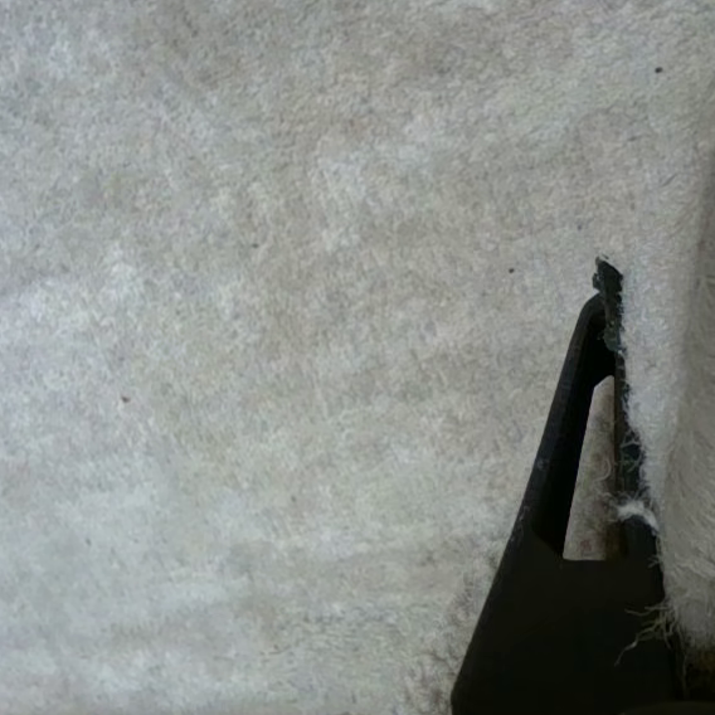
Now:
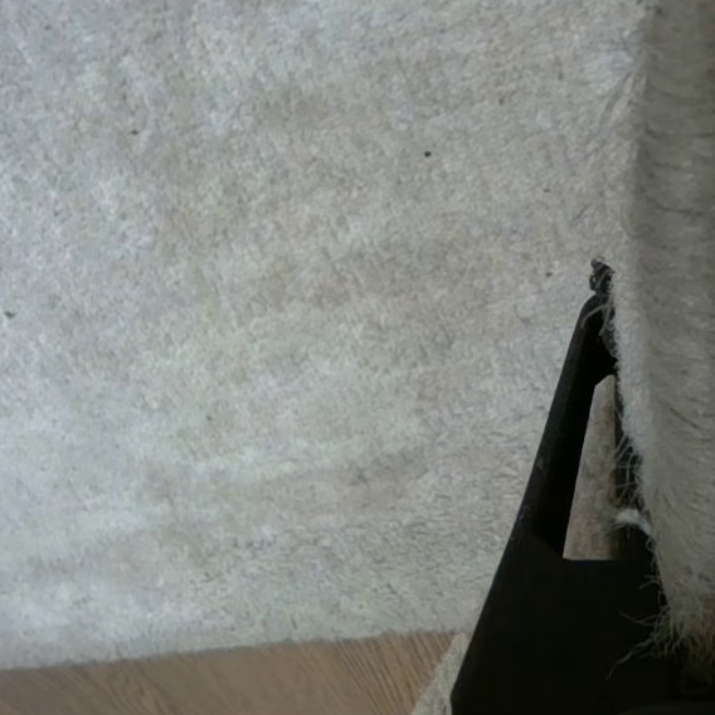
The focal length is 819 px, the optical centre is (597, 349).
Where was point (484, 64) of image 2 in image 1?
[565, 196]
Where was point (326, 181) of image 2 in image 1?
[419, 292]
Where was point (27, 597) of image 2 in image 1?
[104, 662]
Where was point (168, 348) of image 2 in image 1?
[263, 433]
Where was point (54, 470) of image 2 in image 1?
[146, 542]
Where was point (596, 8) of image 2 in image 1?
[666, 151]
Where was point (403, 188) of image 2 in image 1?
[487, 299]
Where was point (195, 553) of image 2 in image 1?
[267, 625]
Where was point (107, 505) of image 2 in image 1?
[190, 577]
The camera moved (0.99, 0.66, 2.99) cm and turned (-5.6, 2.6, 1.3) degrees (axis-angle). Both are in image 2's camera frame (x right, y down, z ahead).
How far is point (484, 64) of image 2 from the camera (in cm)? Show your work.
In image 1: (565, 196)
Lens distortion: small
With the camera's turn undone = (565, 196) rotated by (5.6, -2.6, -1.3) degrees = (522, 112)
Shift in y = 112 - 64 = 48 px
Pixels from centre = 112 - 349 = -237 px
Depth = (focal length · move down - pixels from centre · move ahead) / shift = (819 · 0.66 - (-237) · 2.99) / 48 = (540.54 - (-708.63)) / 48 = 1249.17 / 48 = 26.0 cm
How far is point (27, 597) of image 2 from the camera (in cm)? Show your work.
In image 1: (104, 662)
Lens distortion: too large to triangulate
Depth by eye ≈ 45.7 cm
